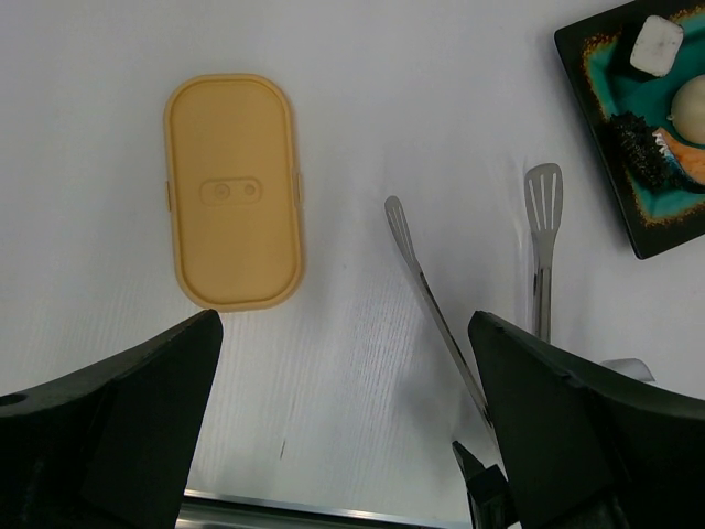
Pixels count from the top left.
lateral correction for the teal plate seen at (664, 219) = Right
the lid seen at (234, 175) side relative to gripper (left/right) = Left
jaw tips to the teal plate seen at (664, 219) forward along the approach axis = 19.3 centimetres
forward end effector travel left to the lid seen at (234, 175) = 19.2 centimetres
